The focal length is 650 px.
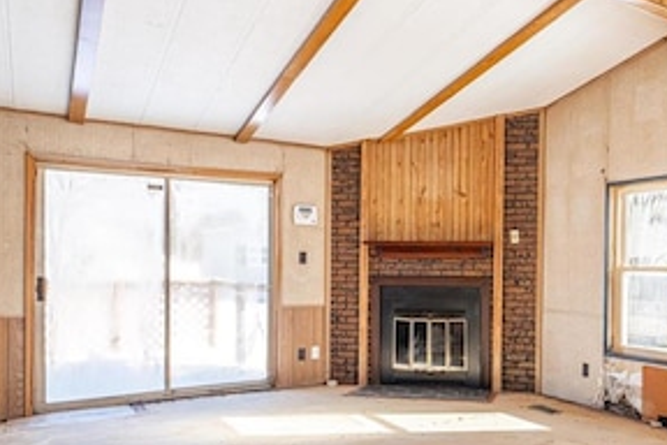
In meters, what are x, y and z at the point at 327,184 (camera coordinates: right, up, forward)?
(0.00, 0.38, 6.96)

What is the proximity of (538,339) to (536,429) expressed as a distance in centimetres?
142

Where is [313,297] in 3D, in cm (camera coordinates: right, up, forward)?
(-15, -79, 685)

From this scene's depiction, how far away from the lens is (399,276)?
656 cm

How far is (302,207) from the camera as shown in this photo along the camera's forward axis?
685 cm

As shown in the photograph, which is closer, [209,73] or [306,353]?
[209,73]

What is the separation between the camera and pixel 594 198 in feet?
18.0

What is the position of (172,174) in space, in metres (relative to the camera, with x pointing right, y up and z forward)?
(-1.38, 0.41, 6.43)

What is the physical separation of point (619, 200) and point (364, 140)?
2643mm

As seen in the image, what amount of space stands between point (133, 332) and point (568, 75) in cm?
448

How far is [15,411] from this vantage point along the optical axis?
19.2 ft

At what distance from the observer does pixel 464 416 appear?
5295 mm

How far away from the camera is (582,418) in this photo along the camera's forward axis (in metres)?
5.05

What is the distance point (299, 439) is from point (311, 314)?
6.98ft

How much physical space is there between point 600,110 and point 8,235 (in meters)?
5.03

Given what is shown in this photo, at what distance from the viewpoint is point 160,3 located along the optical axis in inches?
163

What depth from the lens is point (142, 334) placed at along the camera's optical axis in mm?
6296

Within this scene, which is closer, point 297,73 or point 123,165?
point 297,73

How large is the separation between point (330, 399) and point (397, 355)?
2.90 ft

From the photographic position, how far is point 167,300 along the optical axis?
6371 millimetres

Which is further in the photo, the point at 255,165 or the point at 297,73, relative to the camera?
the point at 255,165
